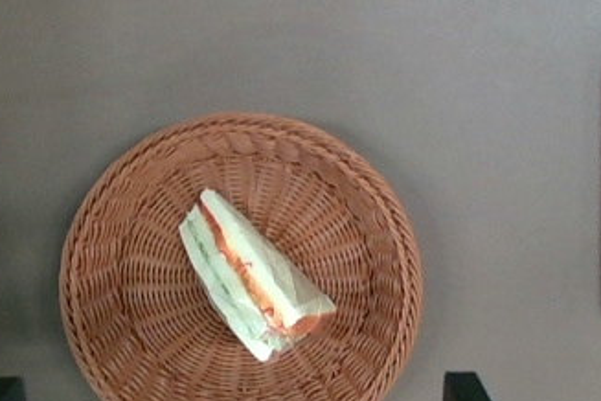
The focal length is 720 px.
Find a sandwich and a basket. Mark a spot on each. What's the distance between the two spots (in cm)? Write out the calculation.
Sandwich: pixel (258, 289), depth ~ 52.9 cm
Basket: pixel (155, 352), depth ~ 62.2 cm
Offset across the image ~ 12.4 cm
Depth offset = 62.2 - 52.9 = 9.3 cm
Distance = sqrt(offset across the image**2 + depth offset**2) = sqrt(12.4**2 + 9.3**2) = 15.5 cm
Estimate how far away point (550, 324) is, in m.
0.65
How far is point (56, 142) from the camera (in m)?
0.62
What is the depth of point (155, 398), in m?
0.61
